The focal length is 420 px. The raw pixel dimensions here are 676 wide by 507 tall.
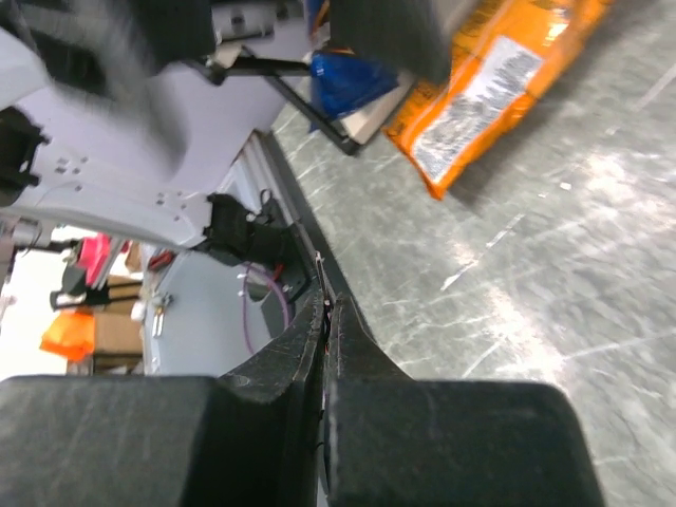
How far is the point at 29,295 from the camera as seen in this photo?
8.095 feet

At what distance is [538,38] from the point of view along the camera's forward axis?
1.204ft

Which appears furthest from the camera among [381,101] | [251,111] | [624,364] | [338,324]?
[251,111]

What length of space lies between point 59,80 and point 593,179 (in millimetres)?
373

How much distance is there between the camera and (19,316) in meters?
2.388

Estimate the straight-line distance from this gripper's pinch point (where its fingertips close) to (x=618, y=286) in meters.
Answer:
0.275

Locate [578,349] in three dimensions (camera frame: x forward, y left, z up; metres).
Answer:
(0.329, -0.186, -0.078)

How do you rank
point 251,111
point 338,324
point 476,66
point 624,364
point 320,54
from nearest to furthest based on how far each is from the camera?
point 338,324
point 624,364
point 476,66
point 320,54
point 251,111

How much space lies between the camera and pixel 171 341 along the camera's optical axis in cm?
89.6

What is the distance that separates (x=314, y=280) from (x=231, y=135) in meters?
0.409

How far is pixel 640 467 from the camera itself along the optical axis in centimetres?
28.4

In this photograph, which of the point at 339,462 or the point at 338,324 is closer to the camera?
the point at 339,462

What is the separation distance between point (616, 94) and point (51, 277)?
3048 mm

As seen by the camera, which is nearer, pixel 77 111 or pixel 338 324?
pixel 338 324

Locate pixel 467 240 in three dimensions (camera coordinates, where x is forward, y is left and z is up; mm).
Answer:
(426, -125, 11)

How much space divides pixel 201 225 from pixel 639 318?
0.472 meters

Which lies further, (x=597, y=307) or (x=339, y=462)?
(x=597, y=307)

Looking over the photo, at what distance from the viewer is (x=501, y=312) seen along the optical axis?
383mm

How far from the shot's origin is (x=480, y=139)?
0.393 metres

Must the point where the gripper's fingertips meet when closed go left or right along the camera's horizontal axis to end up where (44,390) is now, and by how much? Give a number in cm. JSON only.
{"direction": "left", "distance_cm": 1.9}

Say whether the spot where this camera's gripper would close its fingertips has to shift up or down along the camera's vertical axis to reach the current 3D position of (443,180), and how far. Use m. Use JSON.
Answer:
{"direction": "up", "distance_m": 0.089}

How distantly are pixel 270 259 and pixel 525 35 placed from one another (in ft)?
1.411

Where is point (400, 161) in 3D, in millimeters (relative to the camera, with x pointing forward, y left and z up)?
(521, -69, 113)

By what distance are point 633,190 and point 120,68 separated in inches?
14.24

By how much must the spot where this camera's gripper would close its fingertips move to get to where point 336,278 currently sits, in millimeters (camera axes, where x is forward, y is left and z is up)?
(412, 7, -18)

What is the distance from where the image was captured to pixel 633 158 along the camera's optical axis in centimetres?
33.2

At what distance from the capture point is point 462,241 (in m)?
0.430
